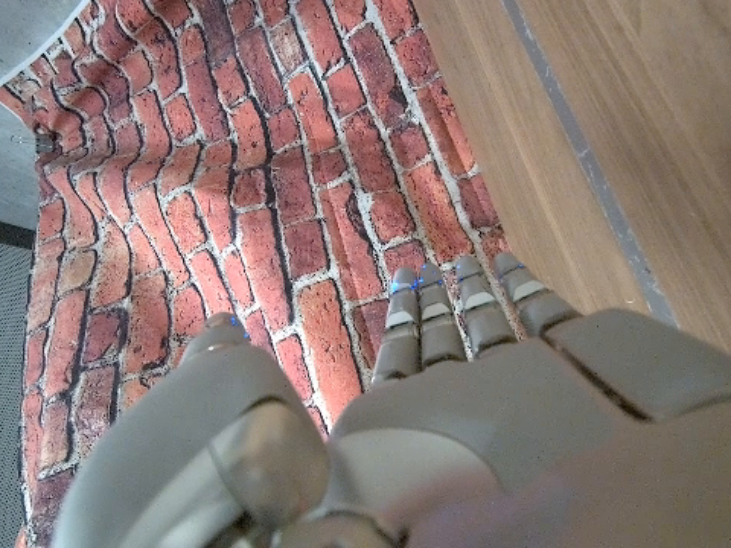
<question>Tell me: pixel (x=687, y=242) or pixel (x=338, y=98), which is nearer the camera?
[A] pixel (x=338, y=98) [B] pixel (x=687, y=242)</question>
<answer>[B]</answer>
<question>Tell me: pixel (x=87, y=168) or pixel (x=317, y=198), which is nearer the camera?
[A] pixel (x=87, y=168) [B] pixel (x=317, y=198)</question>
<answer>[B]</answer>
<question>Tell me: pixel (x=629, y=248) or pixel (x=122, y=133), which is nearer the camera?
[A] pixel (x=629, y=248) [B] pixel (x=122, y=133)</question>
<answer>[A]</answer>
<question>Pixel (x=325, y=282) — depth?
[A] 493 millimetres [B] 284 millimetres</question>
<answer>[A]</answer>
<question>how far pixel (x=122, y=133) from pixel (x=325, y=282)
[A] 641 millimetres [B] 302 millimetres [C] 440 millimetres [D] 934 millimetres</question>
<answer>[A]</answer>
